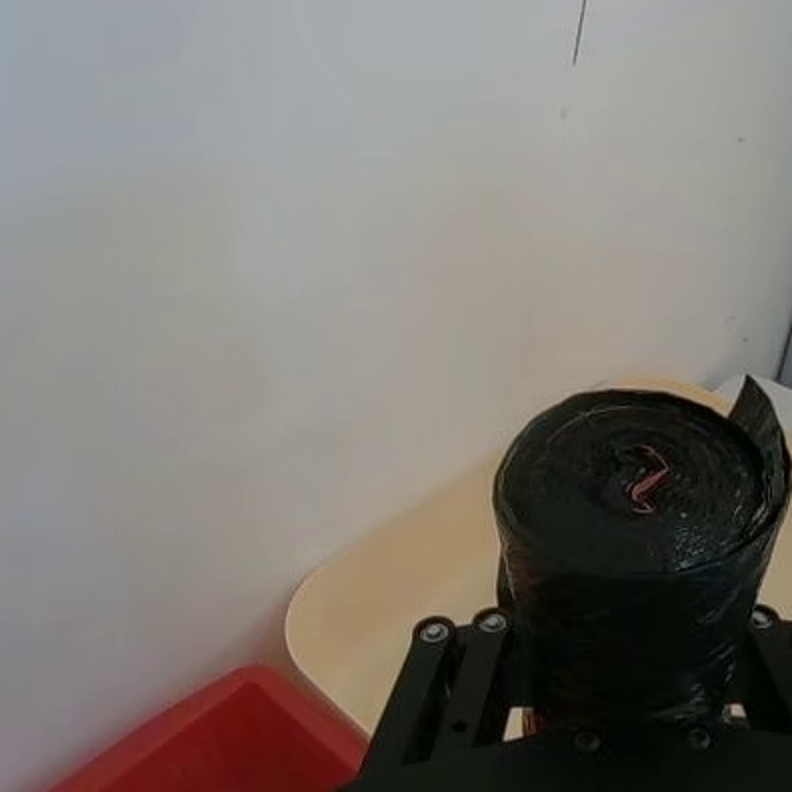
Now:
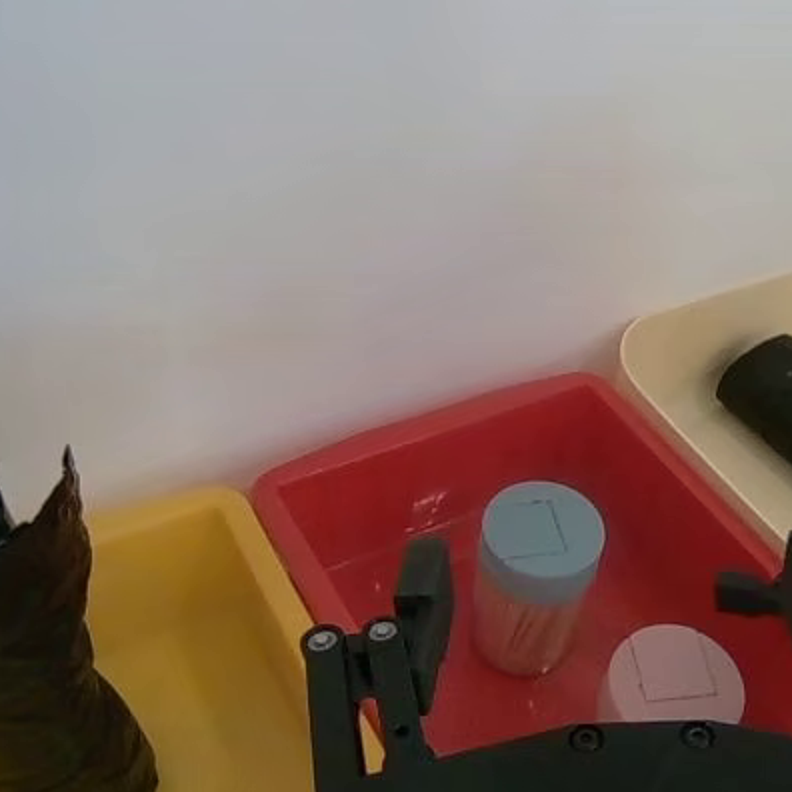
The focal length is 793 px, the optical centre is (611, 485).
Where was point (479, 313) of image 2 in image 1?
[88, 662]
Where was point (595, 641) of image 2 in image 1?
out of view
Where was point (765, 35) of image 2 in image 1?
[327, 298]
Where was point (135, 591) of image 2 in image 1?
out of view
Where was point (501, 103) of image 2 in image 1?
[7, 479]
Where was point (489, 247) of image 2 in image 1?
[67, 603]
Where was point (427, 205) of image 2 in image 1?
out of view
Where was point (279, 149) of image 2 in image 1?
out of view
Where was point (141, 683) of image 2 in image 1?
out of view
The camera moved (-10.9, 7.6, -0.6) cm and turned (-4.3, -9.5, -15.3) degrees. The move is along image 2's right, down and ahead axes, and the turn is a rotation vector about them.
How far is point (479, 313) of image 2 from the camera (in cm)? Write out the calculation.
In image 1: (88, 662)
Lens distortion: too large to triangulate
Depth ≈ 36.8 cm
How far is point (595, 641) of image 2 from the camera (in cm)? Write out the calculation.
In image 1: out of view, so can't triangulate
Depth ≈ 38.1 cm
